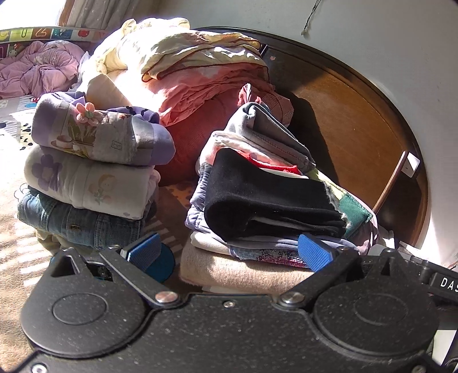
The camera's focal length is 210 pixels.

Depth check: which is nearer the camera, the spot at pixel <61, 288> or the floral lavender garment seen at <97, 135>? spot at pixel <61, 288>
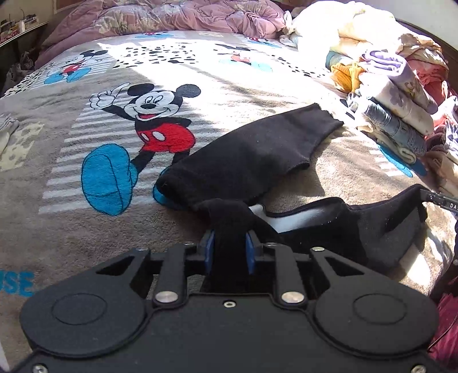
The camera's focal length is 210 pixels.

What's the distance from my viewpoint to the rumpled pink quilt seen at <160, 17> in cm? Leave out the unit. 91.7
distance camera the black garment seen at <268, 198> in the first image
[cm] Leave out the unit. 28.5
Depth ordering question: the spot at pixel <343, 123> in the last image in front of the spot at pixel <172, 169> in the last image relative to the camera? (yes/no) no
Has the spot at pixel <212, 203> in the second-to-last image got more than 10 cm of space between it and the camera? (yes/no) yes
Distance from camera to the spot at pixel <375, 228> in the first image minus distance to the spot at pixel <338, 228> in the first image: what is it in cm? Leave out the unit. 27.7
